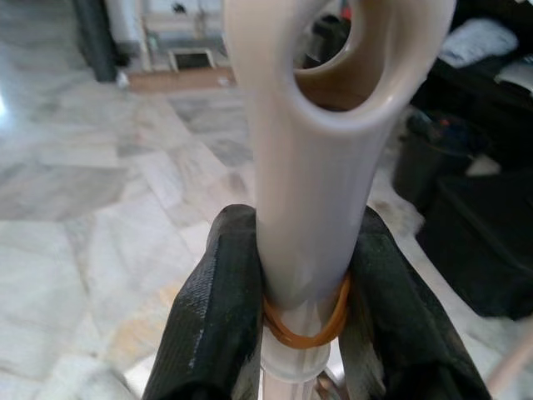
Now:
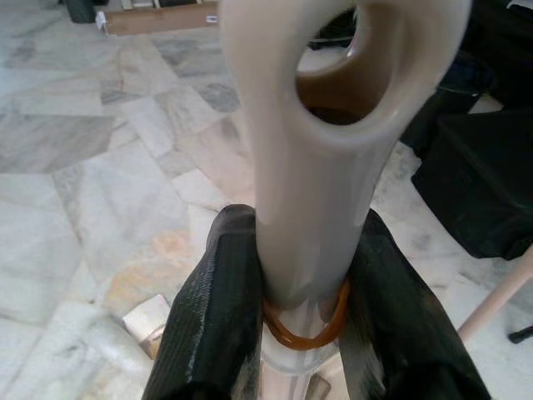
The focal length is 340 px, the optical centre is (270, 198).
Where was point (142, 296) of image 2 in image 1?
[145, 350]
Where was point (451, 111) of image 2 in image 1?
[451, 171]
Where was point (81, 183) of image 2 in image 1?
[92, 232]
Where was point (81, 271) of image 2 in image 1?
[85, 322]
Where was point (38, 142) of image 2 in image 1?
[54, 192]
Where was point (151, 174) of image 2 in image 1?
[160, 225]
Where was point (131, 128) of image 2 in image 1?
[143, 180]
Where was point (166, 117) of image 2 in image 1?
[178, 170]
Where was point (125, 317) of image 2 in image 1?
[126, 373]
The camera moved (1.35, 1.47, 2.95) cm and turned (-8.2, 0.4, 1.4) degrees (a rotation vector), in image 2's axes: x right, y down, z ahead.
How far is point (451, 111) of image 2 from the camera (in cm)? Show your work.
Same point in image 1: (451, 171)
Lens distortion: small
Without the rotation = (451, 171) rotated by (8.2, -0.4, -1.4) degrees = (451, 117)
Disparity in y = 117 - 111 = 6 px, too small to triangulate
Depth by eye ≈ 109.3 cm
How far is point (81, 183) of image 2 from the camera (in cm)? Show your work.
Same point in image 1: (92, 232)
Lens distortion: small
Without the rotation = (92, 232) rotated by (8.2, -0.4, -1.4) degrees = (90, 188)
Disparity in x = 90 - 81 = 9 px, too small to triangulate
Depth by eye ≈ 104.9 cm
